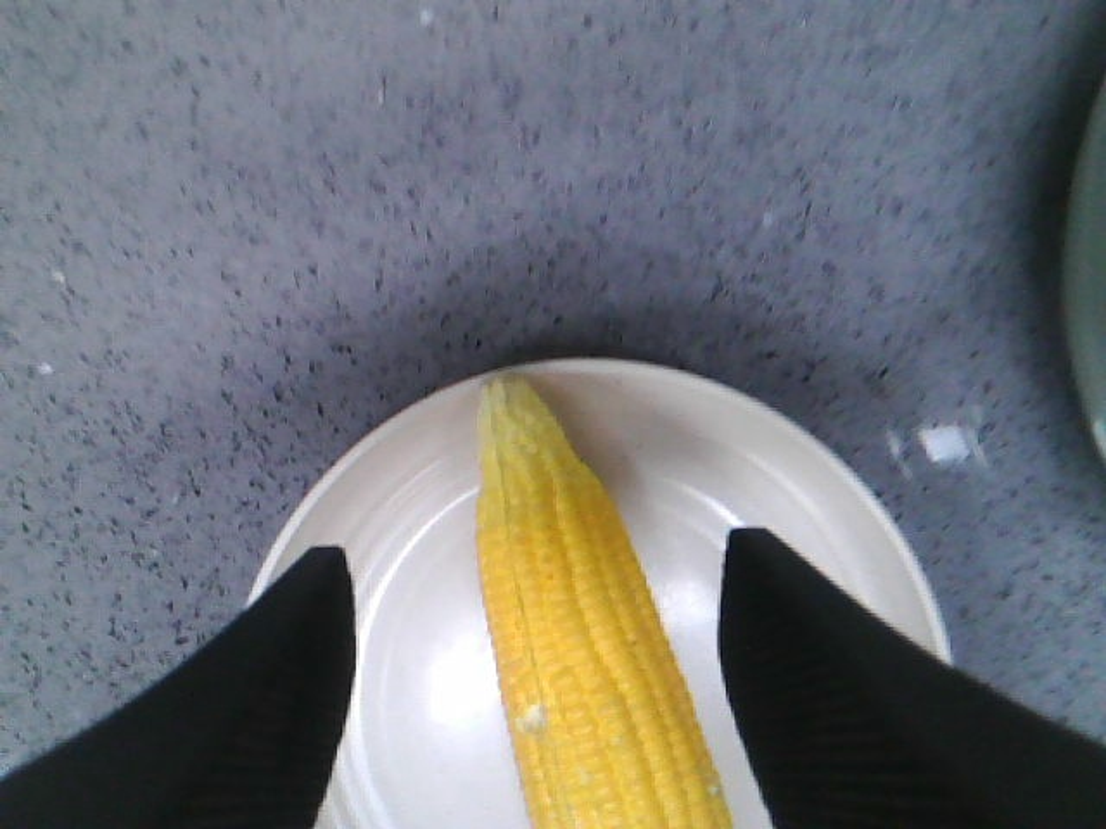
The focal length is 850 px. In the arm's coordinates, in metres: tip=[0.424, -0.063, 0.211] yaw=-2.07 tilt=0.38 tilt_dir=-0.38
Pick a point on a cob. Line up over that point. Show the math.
Cob: pixel (609, 743)
Going straight down, the gripper lands at: (542, 502)
Offset right in the picture: about 0.015 m
Offset up in the picture: about -0.048 m
Picture right, in the arm's axes = (cos(yaw), sin(yaw)) = (cos(-2.07), sin(-2.07)) = (-0.479, -0.878)
Picture up, in the arm's axes = (-sin(yaw), cos(yaw)) = (0.878, -0.479)
Move = offset right * picture right + offset up * picture up = 0.015 * (-0.479, -0.878) + (-0.048) * (0.878, -0.479) = (-0.049, 0.010) m
Goal = tip + move = (0.424, -0.063) + (-0.049, 0.010) = (0.375, -0.053) m
Distance to move = sqrt((-0.049)^2 + 0.010^2) = 0.050 m
Already lined up (within 0.02 m)? 0.050 >= 0.02, so no
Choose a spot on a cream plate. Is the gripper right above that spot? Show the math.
Cream plate: pixel (697, 461)
Going straight down, the gripper lands at: (542, 502)
Offset right in the picture: about 0.045 m
Offset up in the picture: about 0.006 m
Picture right, in the arm's axes = (cos(yaw), sin(yaw)) = (cos(-2.07), sin(-2.07)) = (-0.479, -0.878)
Picture up, in the arm's axes = (-sin(yaw), cos(yaw)) = (0.878, -0.479)
Move = offset right * picture right + offset up * picture up = 0.045 * (-0.479, -0.878) + 0.006 * (0.878, -0.479) = (-0.016, -0.042) m
Goal = tip + move = (0.424, -0.063) + (-0.016, -0.042) = (0.408, -0.105) m
Distance to move = sqrt((-0.016)^2 + (-0.042)^2) = 0.045 m
Lined up (within 0.02 m)? 0.045 >= 0.02, so no
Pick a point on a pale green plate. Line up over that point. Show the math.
Pale green plate: pixel (1084, 249)
Going straight down, the gripper lands at: (542, 502)
Offset right in the picture: about 0.138 m
Offset up in the picture: about 0.065 m
Picture right, in the arm's axes = (cos(yaw), sin(yaw)) = (cos(-2.07), sin(-2.07)) = (-0.479, -0.878)
Picture up, in the arm's axes = (-sin(yaw), cos(yaw)) = (0.878, -0.479)
Move = offset right * picture right + offset up * picture up = 0.138 * (-0.479, -0.878) + 0.065 * (0.878, -0.479) = (-0.009, -0.152) m
Goal = tip + move = (0.424, -0.063) + (-0.009, -0.152) = (0.415, -0.215) m
Distance to move = sqrt((-0.009)^2 + (-0.152)^2) = 0.152 m
Already lined up (within 0.02 m)? 0.152 >= 0.02, so no
